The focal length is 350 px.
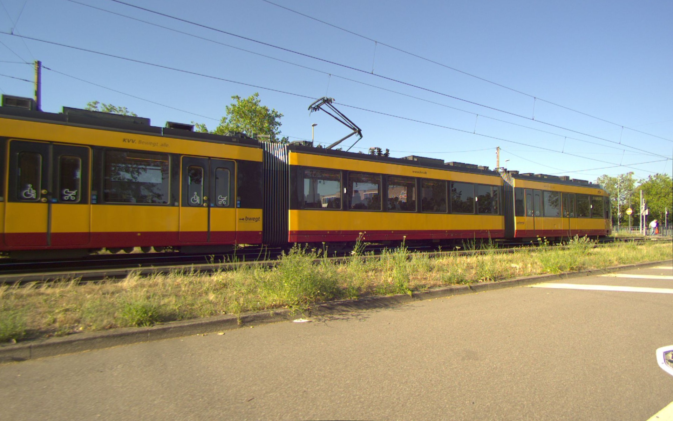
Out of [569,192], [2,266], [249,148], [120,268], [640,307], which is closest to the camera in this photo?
[640,307]

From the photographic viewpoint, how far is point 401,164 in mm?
13657

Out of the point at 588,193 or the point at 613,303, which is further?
the point at 588,193

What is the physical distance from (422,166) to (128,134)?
10333 millimetres

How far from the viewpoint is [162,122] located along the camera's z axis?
9656mm

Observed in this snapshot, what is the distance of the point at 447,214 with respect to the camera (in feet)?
48.8

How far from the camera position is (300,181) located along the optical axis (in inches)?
453

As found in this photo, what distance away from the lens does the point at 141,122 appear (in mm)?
9271

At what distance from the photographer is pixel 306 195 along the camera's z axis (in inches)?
452

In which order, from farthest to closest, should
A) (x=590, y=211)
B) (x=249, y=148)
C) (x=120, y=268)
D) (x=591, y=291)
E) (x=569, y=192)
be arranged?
(x=590, y=211) > (x=569, y=192) > (x=249, y=148) > (x=120, y=268) > (x=591, y=291)

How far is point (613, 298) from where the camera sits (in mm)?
6346

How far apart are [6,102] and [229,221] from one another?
221 inches

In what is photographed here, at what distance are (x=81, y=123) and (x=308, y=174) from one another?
6185 millimetres

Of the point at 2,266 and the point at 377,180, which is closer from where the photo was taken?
the point at 2,266

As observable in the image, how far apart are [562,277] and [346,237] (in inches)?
254

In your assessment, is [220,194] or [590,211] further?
[590,211]

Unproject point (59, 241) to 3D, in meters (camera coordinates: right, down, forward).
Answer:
(-6.56, 0.64, 8.08)

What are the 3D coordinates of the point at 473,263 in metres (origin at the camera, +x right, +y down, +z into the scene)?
(3.46, 1.25, 8.89)

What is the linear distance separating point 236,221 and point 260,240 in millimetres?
915

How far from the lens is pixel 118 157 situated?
8.73m

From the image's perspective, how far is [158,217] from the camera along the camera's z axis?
9.12 meters

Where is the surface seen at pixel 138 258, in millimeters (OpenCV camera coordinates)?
(-6212, 1352, 10719)

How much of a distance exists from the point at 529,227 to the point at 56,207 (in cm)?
1925
